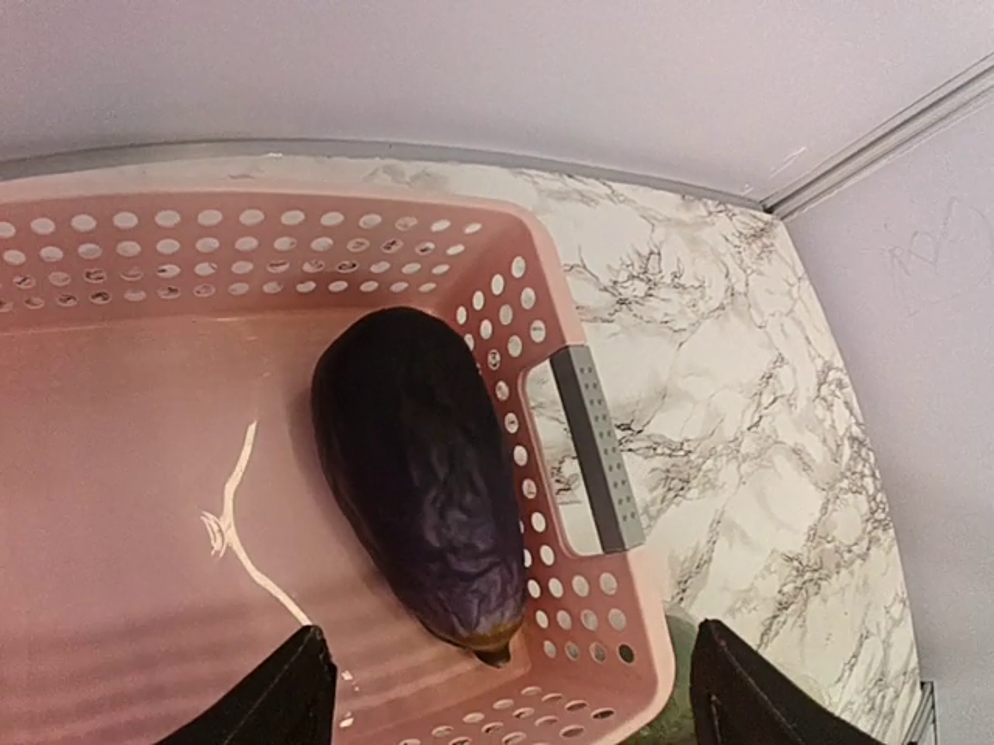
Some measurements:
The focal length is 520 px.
[request] Is it the purple eggplant or the basket seen at (177, 534) that is closer to the gripper's fingertips?
[reply] purple eggplant
[request] To bring the basket seen at (177, 534) to the grey handle strip, is the motion to the right or to the left in the image?
[reply] right
[request] The grey handle strip remains still. In the picture, must the basket seen at (177, 534) travel down or up to get to it?
[reply] up
